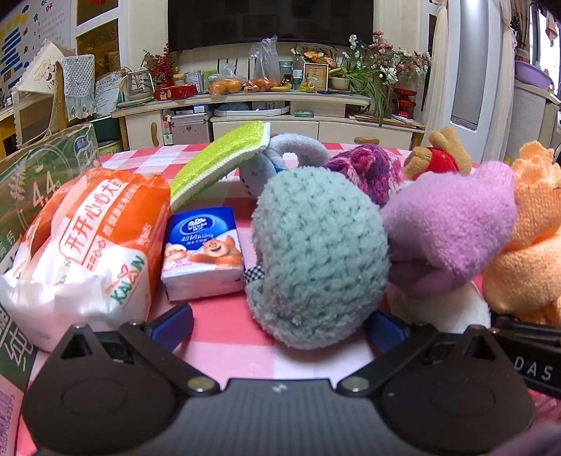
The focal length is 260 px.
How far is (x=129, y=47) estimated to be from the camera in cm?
104.6

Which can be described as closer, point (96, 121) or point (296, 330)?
point (296, 330)

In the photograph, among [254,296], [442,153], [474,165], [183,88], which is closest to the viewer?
[254,296]

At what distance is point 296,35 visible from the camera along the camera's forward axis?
3.428ft

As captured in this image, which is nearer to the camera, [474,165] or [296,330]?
[296,330]

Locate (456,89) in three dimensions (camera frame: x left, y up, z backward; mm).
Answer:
(-887, 783, -904)

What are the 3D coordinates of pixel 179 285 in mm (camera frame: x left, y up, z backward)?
(57, -22, -140)

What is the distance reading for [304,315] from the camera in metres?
0.104

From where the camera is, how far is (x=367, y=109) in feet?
3.809

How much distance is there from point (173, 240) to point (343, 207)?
10.7 centimetres

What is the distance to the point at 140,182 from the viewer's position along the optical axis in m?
0.148

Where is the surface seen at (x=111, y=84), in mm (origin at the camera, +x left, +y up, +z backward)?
(1040, 1003, -1135)

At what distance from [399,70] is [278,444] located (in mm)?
1534

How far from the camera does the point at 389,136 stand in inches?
45.71

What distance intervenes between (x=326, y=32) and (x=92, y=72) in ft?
4.548

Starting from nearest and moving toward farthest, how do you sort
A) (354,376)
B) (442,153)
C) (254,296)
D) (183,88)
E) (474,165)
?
(354,376) < (254,296) < (442,153) < (474,165) < (183,88)

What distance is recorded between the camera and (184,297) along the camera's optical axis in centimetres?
14.7

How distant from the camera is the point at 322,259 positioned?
0.328 ft

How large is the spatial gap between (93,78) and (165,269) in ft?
5.723

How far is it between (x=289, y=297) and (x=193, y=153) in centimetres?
33.1

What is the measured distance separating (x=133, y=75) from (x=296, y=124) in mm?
976

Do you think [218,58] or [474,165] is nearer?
[474,165]

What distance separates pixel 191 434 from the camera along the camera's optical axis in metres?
0.044
